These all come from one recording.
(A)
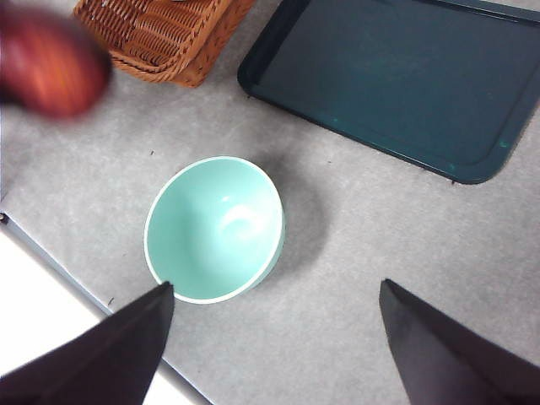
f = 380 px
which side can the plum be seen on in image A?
left
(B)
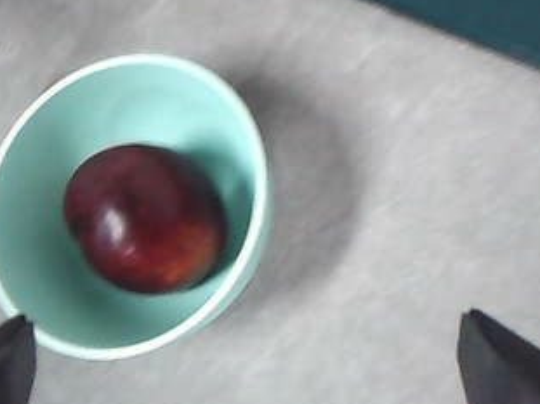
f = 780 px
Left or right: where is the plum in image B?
left
